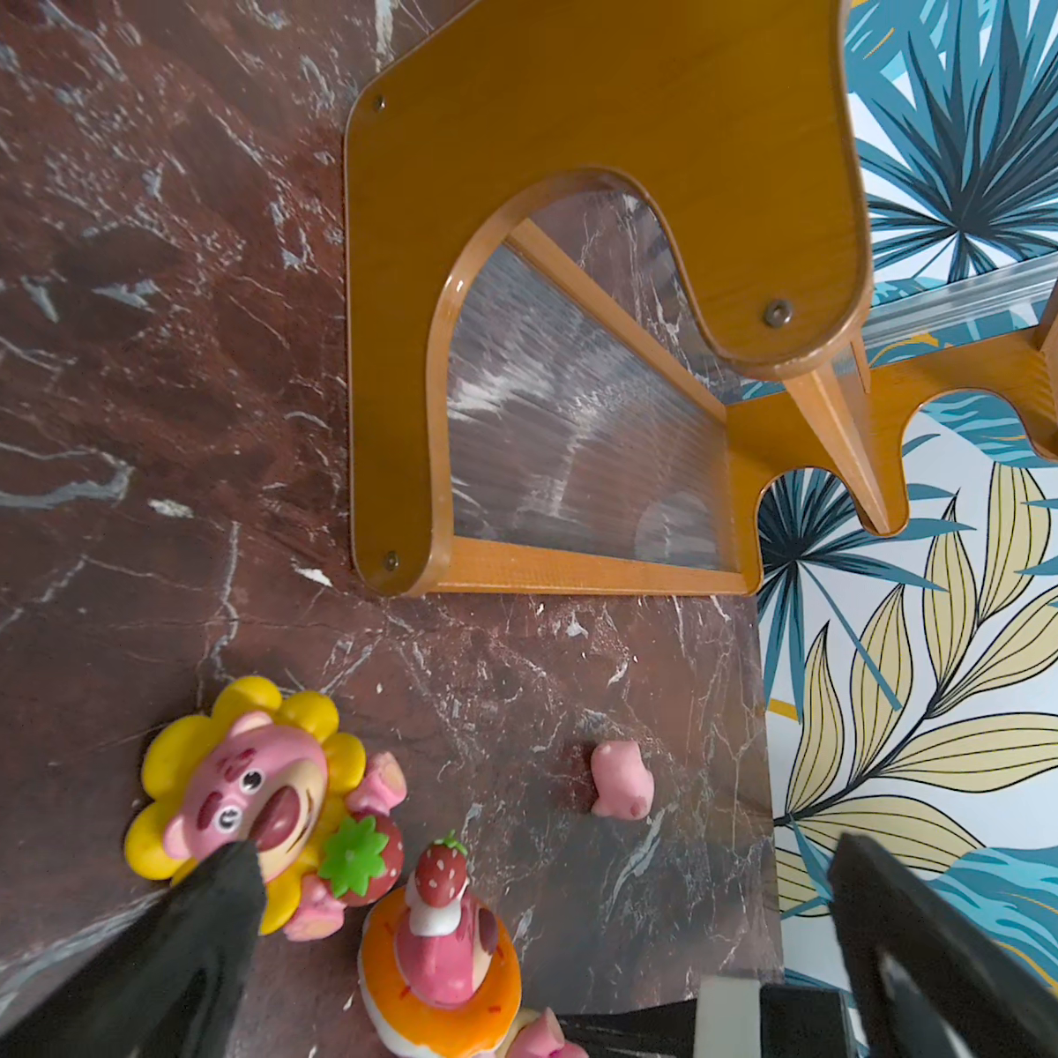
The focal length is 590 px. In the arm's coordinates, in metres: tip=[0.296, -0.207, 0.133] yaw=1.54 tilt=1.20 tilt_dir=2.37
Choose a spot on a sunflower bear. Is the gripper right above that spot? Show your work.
Sunflower bear: pixel (248, 795)
Spot straight below the gripper: (168, 813)
Offset right in the image ≈ 0.012 m
Offset up in the image ≈ 0.004 m
Image right, in the arm's axes = (cos(yaw), sin(yaw)) = (cos(1.54), sin(1.54)) = (0.031, 1.000)
Image up, in the arm's axes = (-sin(yaw), cos(yaw)) = (-1.000, 0.031)
Move = offset right × image right + offset up × image up = 0.012 × (0.031, 1.000) + 0.004 × (-1.000, 0.031) = (-0.004, 0.012) m
Goal = tip + move = (0.296, -0.207) + (-0.004, 0.012) = (0.292, -0.195) m
Length of the move = √((-0.004)² + 0.012²) = 0.013 m
Lined up (within 0.02 m)? 0.013 < 0.02, so yes
